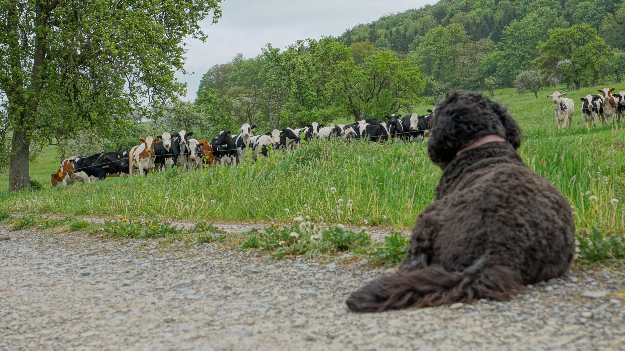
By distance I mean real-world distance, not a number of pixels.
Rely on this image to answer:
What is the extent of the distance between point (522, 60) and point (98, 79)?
79.1m

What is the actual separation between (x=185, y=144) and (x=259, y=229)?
16.1 metres

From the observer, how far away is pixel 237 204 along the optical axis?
26.2 ft

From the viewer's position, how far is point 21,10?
17.2 meters

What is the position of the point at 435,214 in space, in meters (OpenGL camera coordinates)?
(0.83, -0.26, -2.97)

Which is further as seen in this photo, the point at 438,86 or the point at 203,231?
the point at 438,86

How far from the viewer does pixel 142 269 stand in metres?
4.54

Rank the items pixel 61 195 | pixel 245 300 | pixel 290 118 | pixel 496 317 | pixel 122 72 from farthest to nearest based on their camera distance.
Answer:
1. pixel 290 118
2. pixel 122 72
3. pixel 61 195
4. pixel 245 300
5. pixel 496 317

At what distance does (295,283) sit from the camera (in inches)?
140

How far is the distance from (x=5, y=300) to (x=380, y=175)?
5.51m

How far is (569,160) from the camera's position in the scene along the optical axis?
6395mm

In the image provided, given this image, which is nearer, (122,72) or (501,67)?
(122,72)

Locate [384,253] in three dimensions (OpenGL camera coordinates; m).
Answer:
(0.61, -0.67, -3.74)

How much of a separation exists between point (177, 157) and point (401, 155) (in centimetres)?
1537

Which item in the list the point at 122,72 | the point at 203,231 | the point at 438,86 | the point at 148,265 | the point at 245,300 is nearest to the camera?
the point at 245,300

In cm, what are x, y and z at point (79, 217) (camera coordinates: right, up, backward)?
(-535, -97, -1008)

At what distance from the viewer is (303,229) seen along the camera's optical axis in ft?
15.9

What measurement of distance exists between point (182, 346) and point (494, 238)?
1.84 m

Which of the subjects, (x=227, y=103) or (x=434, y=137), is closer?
(x=434, y=137)

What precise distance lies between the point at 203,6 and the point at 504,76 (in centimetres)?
6599

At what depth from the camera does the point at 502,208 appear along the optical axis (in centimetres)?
260

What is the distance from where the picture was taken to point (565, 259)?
2.83m

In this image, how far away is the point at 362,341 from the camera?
7.21 feet
